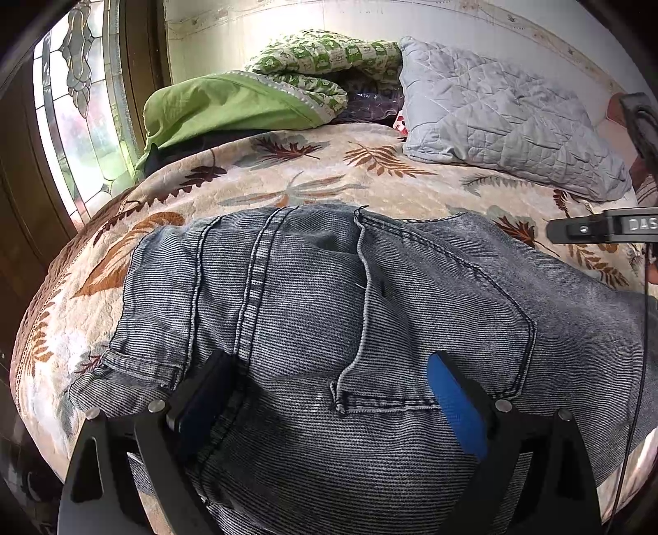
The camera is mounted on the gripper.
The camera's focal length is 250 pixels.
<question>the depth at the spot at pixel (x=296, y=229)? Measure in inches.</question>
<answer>The depth is 5.2 inches.</answer>
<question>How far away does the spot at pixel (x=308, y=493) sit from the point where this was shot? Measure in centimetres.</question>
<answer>The spot at pixel (x=308, y=493) sits about 6.5 centimetres away.</answer>
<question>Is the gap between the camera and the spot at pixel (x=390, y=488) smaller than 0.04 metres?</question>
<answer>No</answer>
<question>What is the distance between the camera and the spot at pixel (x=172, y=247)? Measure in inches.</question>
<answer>The spot at pixel (x=172, y=247) sits about 4.9 inches away.</answer>
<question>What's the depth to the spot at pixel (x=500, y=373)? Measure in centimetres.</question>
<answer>Close to 10.3 centimetres.</answer>
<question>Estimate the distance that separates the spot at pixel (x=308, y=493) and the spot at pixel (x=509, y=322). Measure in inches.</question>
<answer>They're about 5.5 inches apart.</answer>
